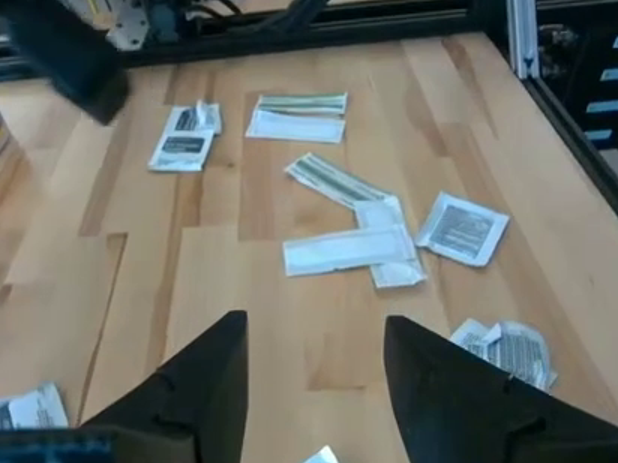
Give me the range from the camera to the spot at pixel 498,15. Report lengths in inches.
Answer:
21.7 inches
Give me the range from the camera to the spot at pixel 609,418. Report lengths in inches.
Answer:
10.1 inches
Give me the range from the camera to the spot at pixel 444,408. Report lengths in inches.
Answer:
3.0 inches
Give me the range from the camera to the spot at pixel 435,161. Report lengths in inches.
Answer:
16.3 inches
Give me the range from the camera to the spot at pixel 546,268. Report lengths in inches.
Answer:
12.9 inches
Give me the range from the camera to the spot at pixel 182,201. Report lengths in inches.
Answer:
15.5 inches
